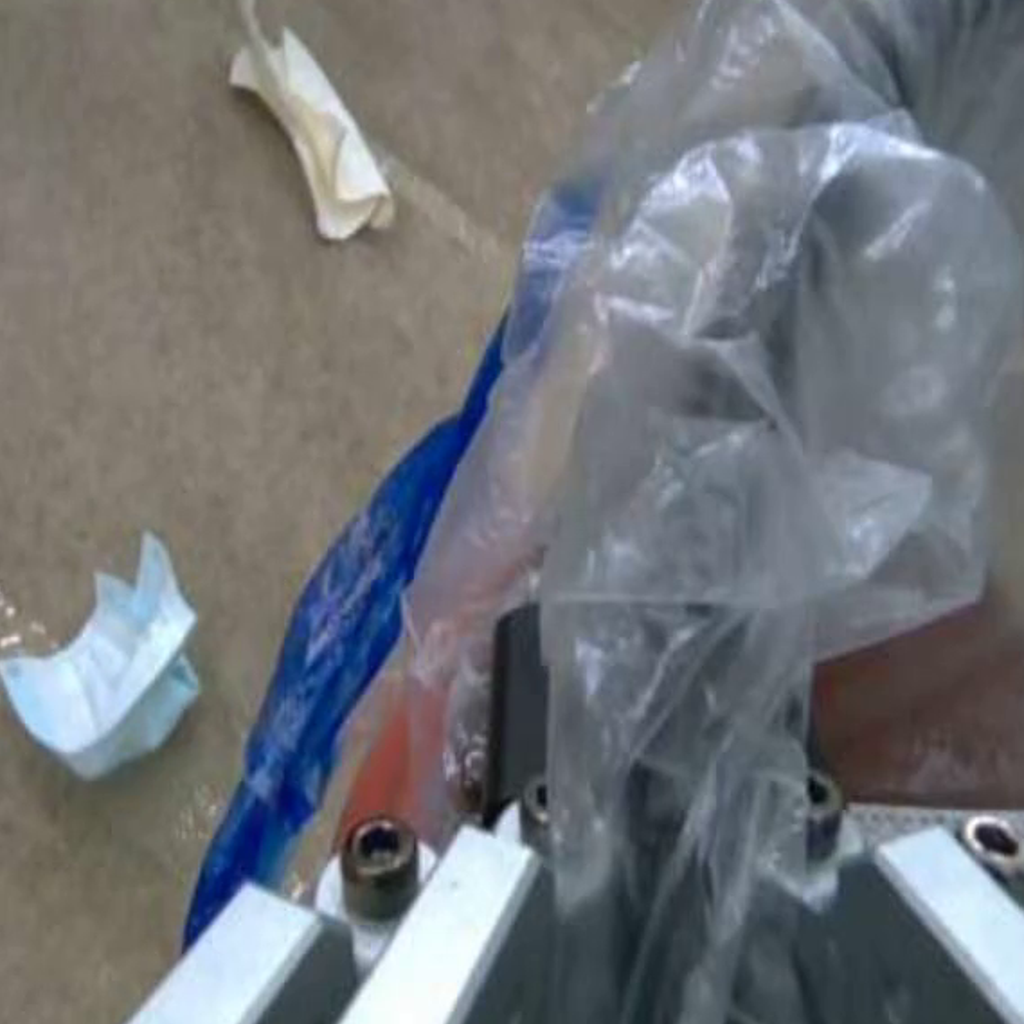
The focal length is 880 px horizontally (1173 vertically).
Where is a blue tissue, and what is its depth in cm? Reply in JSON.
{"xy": [103, 668], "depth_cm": 49.4}
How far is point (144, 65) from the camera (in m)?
0.841
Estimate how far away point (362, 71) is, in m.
0.983
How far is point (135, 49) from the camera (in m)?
0.850
